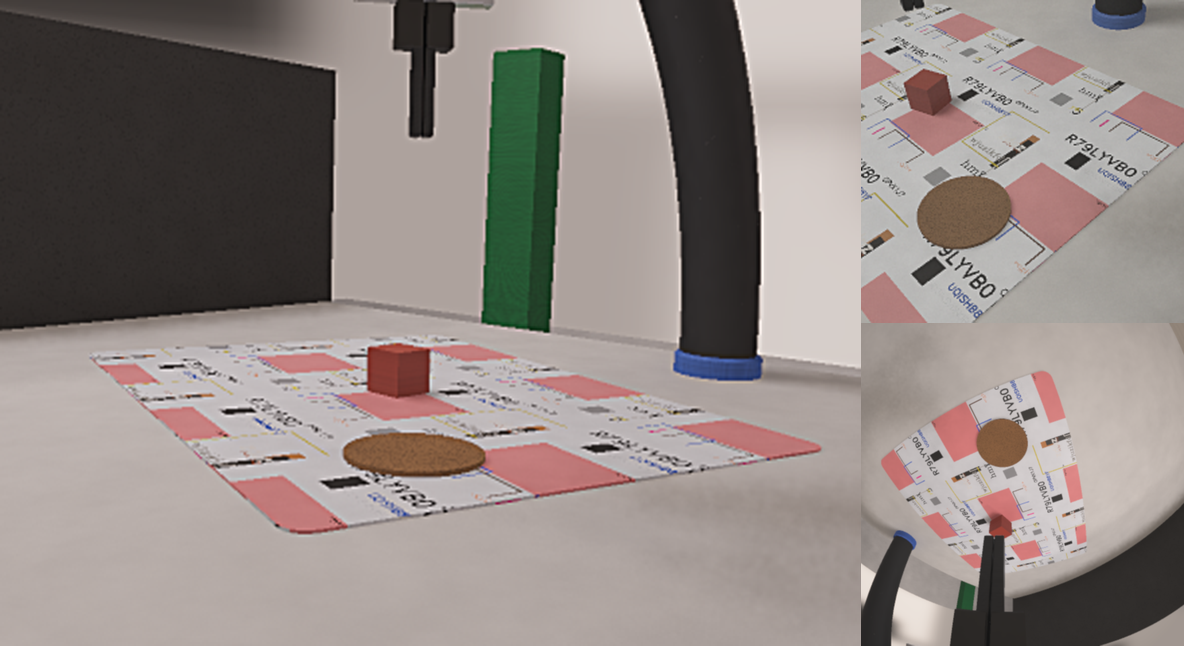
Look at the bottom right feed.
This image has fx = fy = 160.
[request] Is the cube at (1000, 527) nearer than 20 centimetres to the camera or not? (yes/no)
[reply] no
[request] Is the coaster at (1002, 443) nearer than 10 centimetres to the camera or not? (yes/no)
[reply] no
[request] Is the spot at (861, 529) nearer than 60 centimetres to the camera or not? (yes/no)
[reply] no
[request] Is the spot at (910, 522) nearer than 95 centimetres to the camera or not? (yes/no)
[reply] yes
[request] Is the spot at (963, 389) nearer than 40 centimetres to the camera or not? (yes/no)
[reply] yes
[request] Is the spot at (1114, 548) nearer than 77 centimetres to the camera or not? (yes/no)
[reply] yes
